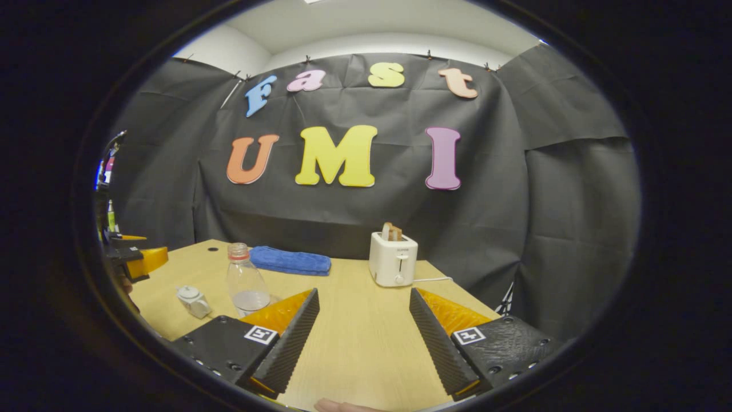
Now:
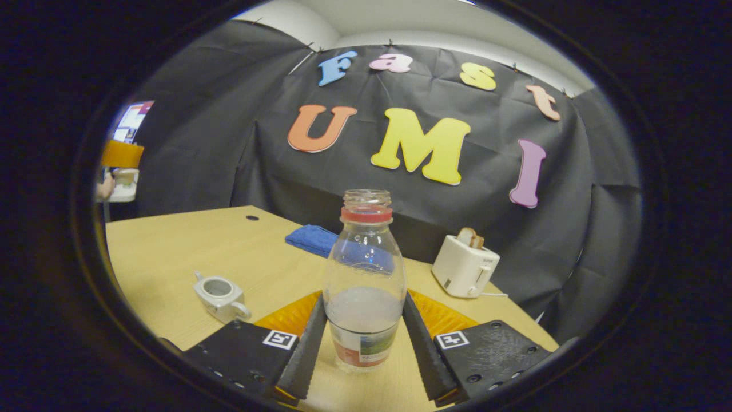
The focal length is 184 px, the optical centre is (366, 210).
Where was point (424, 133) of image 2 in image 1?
[335, 145]
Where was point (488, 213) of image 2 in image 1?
[408, 204]
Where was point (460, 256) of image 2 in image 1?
[378, 250]
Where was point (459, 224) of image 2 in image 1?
[382, 220]
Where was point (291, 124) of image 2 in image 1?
[227, 159]
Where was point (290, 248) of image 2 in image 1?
[243, 267]
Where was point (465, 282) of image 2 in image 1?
[388, 272]
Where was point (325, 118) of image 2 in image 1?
[254, 149]
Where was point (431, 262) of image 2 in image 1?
[367, 258]
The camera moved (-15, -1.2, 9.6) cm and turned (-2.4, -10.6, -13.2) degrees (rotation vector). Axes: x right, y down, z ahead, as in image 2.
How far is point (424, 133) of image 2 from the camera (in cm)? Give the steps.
Same point in image 1: (335, 145)
Lens distortion: too large to triangulate
Depth by eye ≈ 65.7 cm
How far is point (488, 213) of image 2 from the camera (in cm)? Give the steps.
Same point in image 1: (408, 204)
Lens distortion: too large to triangulate
Depth by eye ≈ 57.6 cm
